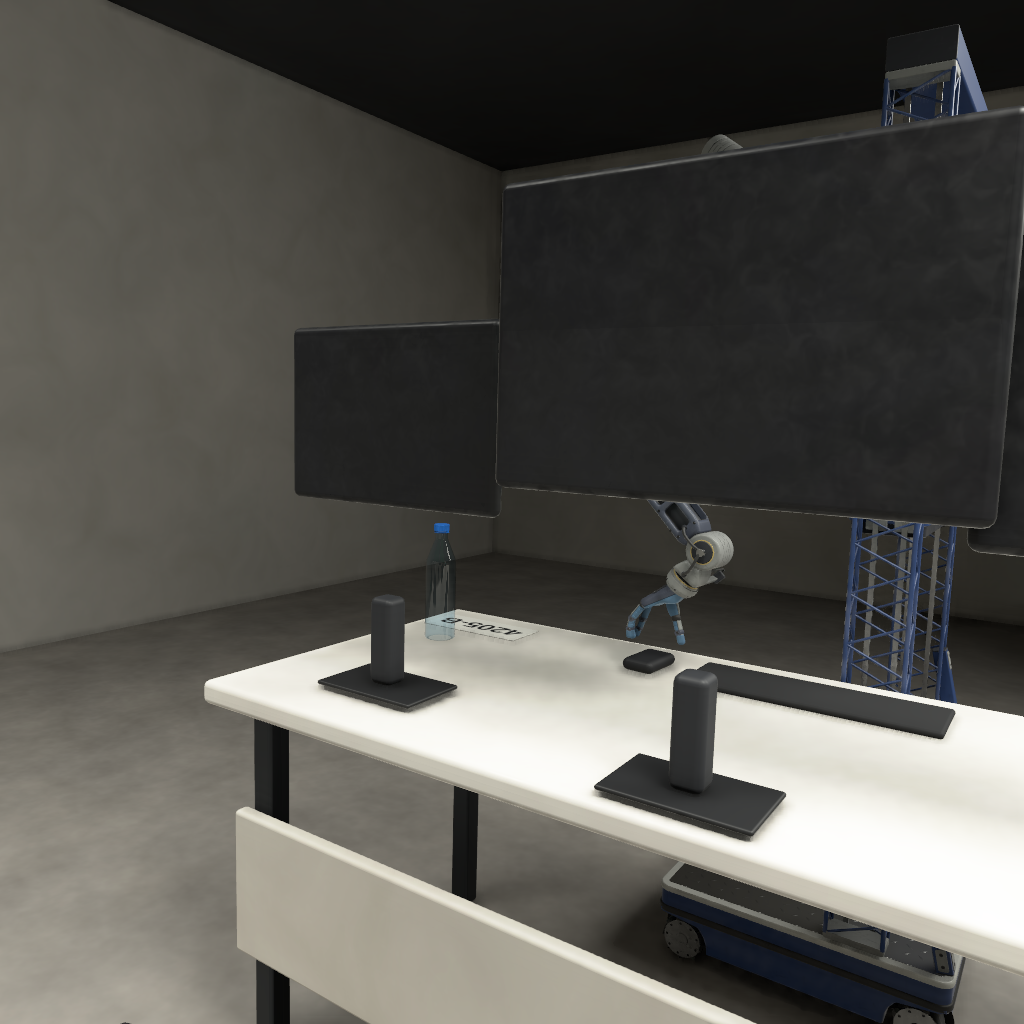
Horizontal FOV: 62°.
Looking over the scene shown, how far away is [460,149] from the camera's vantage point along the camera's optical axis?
6.73 m

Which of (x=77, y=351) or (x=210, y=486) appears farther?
(x=210, y=486)

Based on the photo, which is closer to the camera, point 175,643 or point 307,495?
point 307,495

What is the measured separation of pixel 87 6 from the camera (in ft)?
14.14

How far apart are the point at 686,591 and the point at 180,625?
12.896ft

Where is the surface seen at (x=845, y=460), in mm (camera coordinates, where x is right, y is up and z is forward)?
(387, 60, 991)

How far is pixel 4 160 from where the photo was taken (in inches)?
159.52

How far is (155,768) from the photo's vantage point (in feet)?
9.66

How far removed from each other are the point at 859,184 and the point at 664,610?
15.570 feet

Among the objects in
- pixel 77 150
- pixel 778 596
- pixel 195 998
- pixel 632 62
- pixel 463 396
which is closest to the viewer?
pixel 463 396

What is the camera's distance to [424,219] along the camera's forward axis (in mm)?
6548

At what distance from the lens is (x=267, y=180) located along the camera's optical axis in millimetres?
5311

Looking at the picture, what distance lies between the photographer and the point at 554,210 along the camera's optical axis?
1.18 meters

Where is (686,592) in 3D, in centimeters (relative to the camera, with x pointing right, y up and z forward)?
(33.6, -15.5, 164.5)

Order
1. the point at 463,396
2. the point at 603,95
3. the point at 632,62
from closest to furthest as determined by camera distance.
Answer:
1. the point at 463,396
2. the point at 632,62
3. the point at 603,95

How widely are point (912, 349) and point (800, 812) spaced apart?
23.83 inches

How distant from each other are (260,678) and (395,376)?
62.9cm

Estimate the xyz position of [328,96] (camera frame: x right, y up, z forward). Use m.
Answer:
(-1.216, 2.753, 5.657)

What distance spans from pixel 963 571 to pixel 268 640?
4.37 metres

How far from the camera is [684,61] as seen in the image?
4.95 metres

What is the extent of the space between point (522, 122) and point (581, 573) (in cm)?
336.4

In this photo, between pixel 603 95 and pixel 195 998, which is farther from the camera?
pixel 603 95

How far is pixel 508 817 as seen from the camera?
265.8 centimetres
